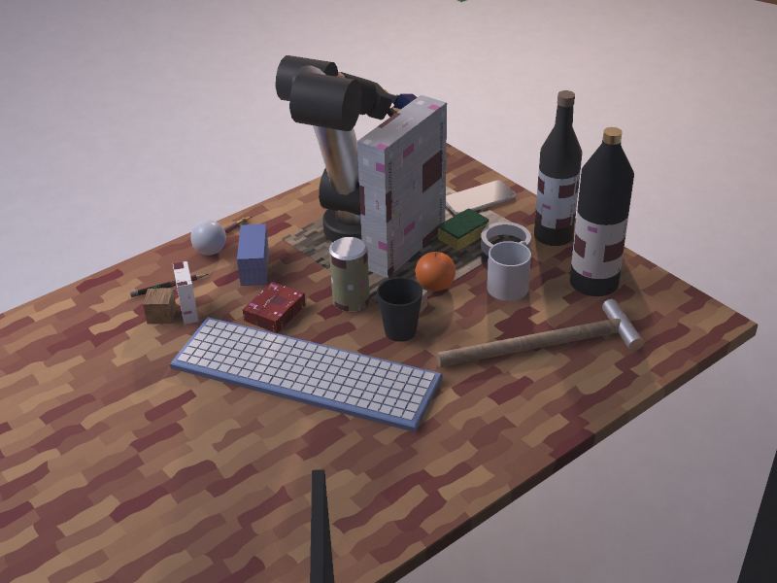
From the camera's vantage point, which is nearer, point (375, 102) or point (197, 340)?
point (197, 340)

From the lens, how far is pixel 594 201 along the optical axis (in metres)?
1.77

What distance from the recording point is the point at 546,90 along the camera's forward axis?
3.94 m

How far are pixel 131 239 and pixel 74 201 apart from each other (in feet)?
1.04

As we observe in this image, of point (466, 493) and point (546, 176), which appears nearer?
point (466, 493)

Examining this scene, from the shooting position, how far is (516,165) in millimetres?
3533

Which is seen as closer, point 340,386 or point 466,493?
point 466,493

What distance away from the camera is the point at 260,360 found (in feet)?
5.73

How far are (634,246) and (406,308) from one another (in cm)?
158.9

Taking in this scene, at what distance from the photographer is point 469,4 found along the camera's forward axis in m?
4.58

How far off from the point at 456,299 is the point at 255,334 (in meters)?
0.36

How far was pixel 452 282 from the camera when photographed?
1.89 metres

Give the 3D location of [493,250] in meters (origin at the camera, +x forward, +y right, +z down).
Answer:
(1.889, 0.189, -0.074)

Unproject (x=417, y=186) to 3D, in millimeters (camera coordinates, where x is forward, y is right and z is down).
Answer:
(1913, 52, -191)

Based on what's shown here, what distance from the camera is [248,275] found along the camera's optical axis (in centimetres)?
192.1

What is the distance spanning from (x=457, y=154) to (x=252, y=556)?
111.5 centimetres

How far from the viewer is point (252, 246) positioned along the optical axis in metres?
1.93

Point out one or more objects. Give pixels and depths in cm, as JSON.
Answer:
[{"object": "pencil", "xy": [163, 286], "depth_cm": 192.8}, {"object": "sponge", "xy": [462, 228], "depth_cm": 200.3}]
